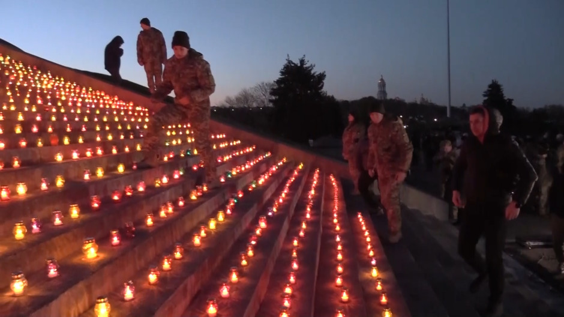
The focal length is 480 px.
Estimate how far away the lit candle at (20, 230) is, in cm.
334.4
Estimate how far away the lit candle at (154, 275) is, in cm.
351.4
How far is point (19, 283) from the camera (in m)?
2.764
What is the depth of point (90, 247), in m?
3.432
